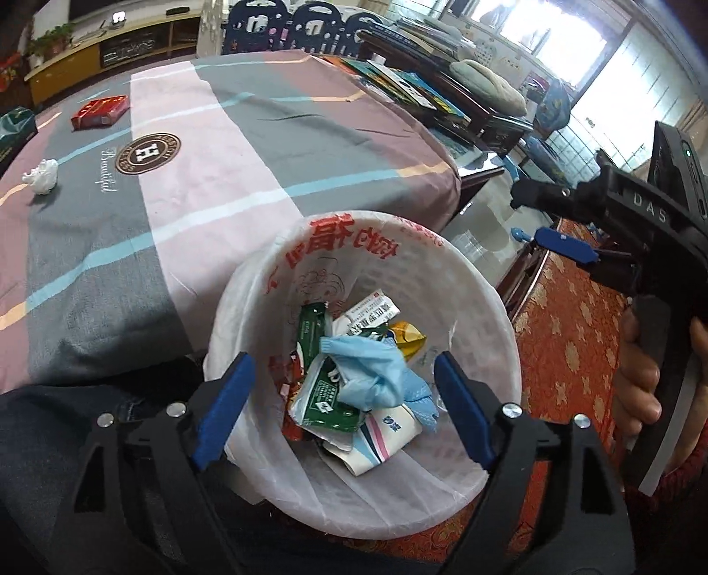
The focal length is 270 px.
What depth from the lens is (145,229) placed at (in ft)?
0.601

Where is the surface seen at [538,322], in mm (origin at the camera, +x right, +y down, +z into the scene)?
(386, 75, 431)

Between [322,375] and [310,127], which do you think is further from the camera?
[310,127]

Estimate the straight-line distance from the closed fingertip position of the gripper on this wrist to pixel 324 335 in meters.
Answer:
0.140

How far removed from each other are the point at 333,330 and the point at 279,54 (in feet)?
2.060

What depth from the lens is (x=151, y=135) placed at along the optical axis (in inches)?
9.24

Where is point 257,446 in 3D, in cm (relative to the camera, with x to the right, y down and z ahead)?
(-5.5, 10.5, 14.8)

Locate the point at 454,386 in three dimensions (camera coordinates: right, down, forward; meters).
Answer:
(0.044, 0.040, 0.095)

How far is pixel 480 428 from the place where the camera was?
2.74 inches

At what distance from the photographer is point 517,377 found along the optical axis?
222 millimetres

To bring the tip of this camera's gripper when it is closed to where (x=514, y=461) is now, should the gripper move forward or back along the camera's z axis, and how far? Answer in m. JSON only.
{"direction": "back", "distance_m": 0.081}

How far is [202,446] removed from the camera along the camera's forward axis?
62 millimetres

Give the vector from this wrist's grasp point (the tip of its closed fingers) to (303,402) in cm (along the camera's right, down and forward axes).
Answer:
(-3.4, 6.7, 8.7)

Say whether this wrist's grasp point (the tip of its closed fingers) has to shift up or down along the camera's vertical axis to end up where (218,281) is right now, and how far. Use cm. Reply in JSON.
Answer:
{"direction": "up", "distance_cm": 3.7}

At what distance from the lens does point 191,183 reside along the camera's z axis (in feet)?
0.720

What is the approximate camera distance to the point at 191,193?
0.214m

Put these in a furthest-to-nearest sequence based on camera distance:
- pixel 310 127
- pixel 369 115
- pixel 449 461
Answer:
pixel 369 115 > pixel 310 127 > pixel 449 461

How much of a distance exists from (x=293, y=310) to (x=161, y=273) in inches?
5.44

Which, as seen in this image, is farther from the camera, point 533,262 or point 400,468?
point 533,262

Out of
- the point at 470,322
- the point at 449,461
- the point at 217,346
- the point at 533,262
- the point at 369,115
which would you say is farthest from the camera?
the point at 533,262

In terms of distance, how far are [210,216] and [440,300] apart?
0.261 metres

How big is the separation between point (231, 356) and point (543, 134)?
2.355 m

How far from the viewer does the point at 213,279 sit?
19.0 centimetres

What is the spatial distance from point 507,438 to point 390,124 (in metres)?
0.449

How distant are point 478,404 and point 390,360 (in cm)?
13.9

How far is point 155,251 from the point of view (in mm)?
179

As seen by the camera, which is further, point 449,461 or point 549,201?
point 449,461
